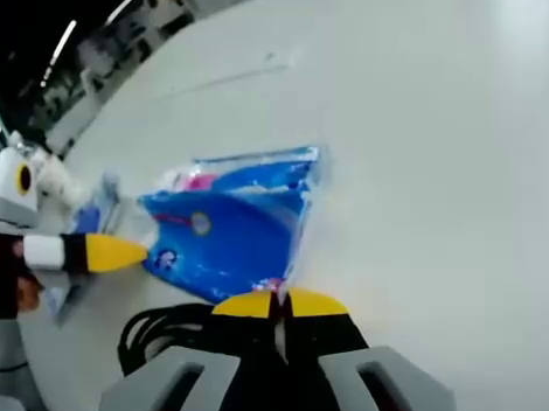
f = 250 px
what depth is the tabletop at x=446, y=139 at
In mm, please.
131 mm
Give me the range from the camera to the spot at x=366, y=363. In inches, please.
2.2 in
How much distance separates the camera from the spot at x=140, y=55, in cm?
348.1 cm
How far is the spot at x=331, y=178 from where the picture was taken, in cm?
15.5 cm
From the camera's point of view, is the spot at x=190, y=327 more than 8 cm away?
yes
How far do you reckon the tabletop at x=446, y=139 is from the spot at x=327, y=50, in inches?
7.2 in
